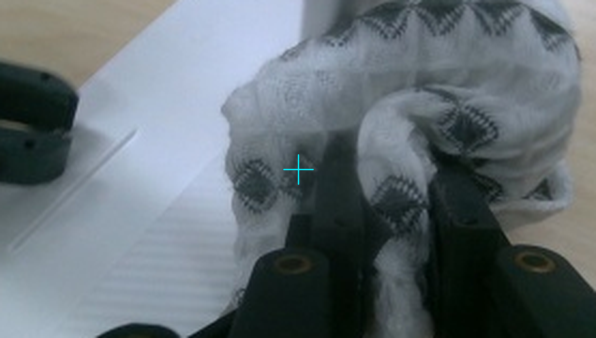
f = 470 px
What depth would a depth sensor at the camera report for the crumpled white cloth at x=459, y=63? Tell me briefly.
Around 8.7 cm.
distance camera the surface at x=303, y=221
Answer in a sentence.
It's about 8.8 cm away.
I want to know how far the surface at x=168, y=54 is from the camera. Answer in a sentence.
The surface at x=168, y=54 sits about 19.5 cm away.
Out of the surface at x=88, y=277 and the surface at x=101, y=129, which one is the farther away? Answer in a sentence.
The surface at x=101, y=129 is more distant.
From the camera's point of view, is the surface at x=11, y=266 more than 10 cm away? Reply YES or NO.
YES
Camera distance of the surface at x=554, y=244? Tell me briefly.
Somewhere near 14.2 cm.
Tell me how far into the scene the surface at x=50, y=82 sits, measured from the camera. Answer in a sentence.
It's 17.0 cm away.
